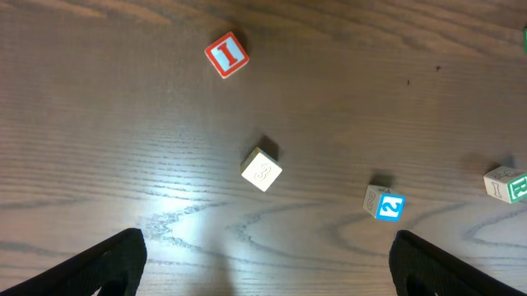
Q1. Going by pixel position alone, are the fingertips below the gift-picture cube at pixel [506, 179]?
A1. Yes.

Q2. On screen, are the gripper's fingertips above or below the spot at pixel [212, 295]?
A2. In the shot, the gripper's fingertips are above the spot at pixel [212, 295].

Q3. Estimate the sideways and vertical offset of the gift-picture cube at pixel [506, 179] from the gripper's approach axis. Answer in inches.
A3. It's 11.1in to the right and 3.9in down in the gripper's frame.

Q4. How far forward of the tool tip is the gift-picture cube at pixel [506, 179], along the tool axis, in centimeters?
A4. Around 19.4cm to go.

